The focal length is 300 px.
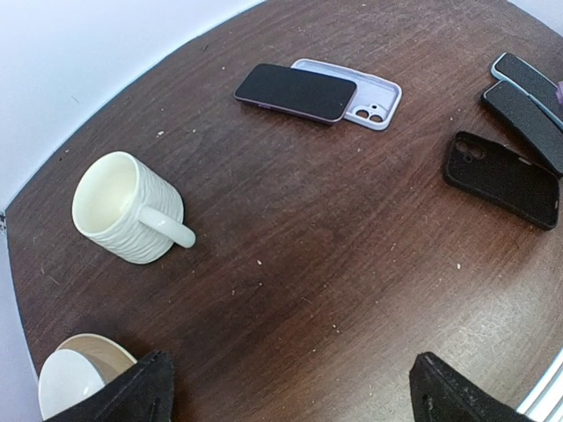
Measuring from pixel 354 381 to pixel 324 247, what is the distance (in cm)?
12.9

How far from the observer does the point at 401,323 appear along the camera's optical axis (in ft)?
0.80

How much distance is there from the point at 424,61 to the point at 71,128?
61.3 centimetres

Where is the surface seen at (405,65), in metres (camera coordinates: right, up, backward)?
(0.162, 0.215, -0.352)

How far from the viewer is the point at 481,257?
0.25 metres

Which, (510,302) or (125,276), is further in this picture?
(125,276)

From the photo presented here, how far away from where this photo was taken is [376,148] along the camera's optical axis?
31.1 cm

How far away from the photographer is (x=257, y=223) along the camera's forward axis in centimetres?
30.1

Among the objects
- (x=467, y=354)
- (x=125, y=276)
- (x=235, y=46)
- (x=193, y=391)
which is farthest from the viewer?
(x=235, y=46)

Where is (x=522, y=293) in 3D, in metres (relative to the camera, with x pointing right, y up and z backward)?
(0.236, -0.074, -0.228)

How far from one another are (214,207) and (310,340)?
6.71 inches

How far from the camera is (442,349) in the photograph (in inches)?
8.94

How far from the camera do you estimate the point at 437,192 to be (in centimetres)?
28.2

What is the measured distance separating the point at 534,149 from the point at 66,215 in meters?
0.64

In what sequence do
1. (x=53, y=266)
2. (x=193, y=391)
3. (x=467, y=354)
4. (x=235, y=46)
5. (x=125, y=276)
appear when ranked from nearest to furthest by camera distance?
(x=467, y=354), (x=193, y=391), (x=125, y=276), (x=53, y=266), (x=235, y=46)

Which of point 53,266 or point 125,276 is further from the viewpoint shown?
point 53,266

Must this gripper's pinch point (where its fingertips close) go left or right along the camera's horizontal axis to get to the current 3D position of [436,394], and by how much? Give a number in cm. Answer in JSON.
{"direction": "right", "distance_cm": 4.5}

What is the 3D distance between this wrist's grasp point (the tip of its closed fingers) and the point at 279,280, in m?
0.18

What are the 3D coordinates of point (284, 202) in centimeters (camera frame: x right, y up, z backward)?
(-0.5, 1.8, -30.4)

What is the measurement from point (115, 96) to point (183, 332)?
1.396 feet

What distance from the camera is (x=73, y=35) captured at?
326 millimetres

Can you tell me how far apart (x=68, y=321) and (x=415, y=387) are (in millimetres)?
397

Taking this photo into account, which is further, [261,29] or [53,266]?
[261,29]

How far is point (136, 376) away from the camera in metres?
0.07

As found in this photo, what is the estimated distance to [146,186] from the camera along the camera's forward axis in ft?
0.82

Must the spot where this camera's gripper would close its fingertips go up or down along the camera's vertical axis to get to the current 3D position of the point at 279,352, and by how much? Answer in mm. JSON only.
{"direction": "down", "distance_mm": 67}

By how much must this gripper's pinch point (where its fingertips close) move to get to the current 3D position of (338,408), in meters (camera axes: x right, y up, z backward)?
(0.043, -0.114, -0.131)
